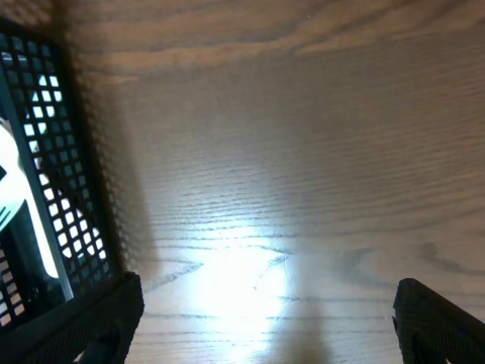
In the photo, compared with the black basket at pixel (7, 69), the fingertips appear lower.
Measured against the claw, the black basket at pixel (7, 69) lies left.
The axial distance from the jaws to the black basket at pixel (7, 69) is 16.3 cm.
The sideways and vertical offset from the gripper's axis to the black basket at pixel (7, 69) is 17.9 cm left and 4.8 cm up.
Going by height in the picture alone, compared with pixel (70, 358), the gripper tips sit higher.
